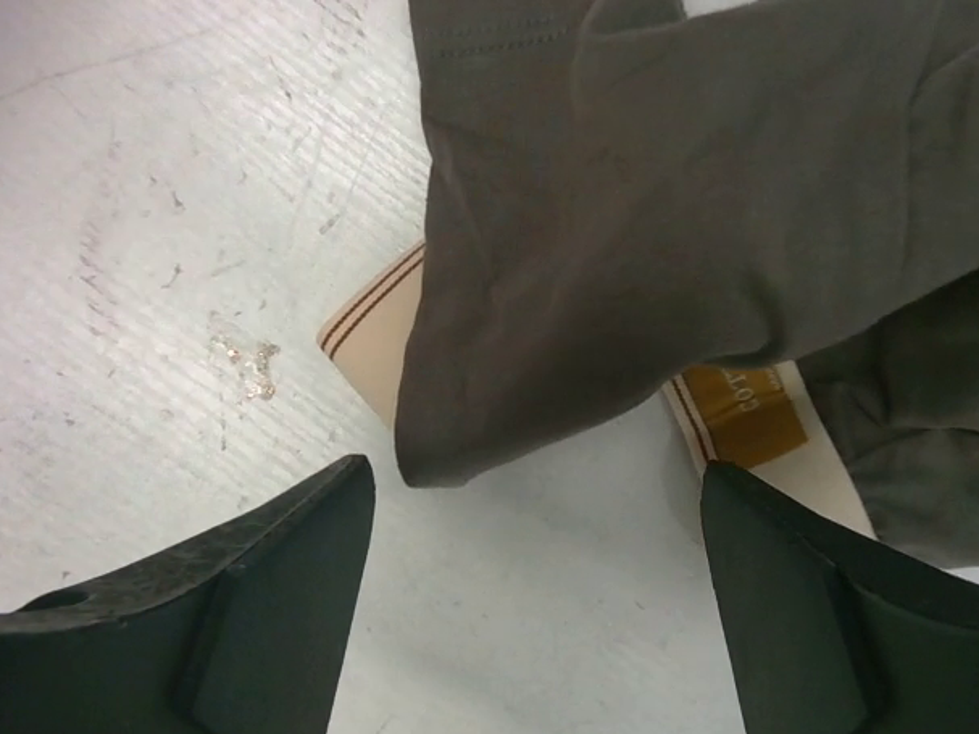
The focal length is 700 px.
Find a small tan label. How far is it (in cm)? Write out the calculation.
Position in the image: (742, 402)
Opposite edges: (705, 425), (785, 391)
Span in pixels = √((785 − 705)² + (425 − 391)²) = 87 px
Actual span ≈ 2.3 cm
Depth = focal length × actual span ÷ span in pixels = 700 × 2.3 ÷ 87 = 18.5 cm
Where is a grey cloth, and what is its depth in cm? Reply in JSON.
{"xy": [899, 192], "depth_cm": 11.7}
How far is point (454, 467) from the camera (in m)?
0.149
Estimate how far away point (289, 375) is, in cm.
18.8
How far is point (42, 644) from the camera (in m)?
0.051
